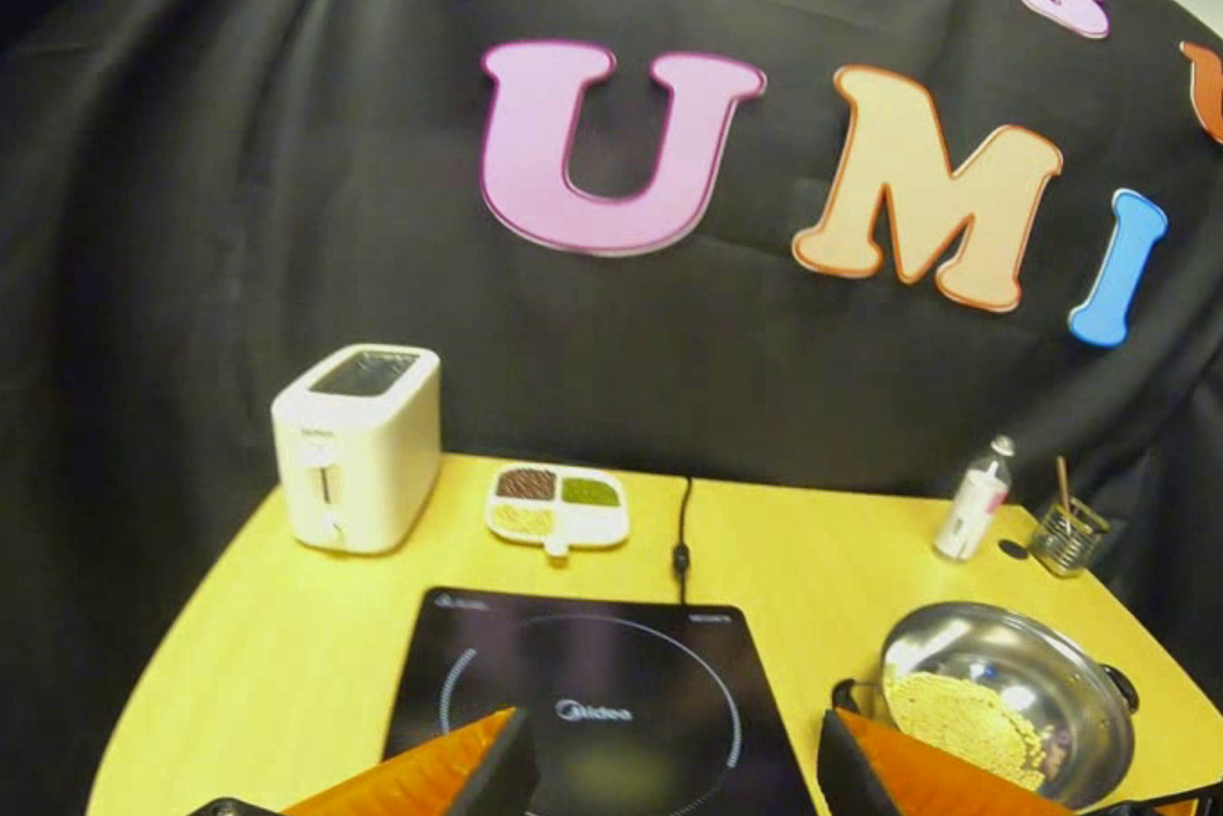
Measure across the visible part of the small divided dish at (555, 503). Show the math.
True span ≈ 16.1 cm
Edge pixels: (487, 505), (627, 517)
Span in the image = sqrt((627 - 487)^2 + (517 - 505)^2) = 141 px
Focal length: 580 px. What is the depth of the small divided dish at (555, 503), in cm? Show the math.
Distance from the camera = focal length * true span / span in the image = 580 * 16.1 / 141 = 66.2 cm
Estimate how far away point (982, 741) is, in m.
0.398
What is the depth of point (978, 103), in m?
0.510
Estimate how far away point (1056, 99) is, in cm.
50.2
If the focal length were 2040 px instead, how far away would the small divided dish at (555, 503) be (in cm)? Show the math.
Distance from the camera = focal length * true span / span in the image = 2040 * 16.1 / 141 = 232.9 cm
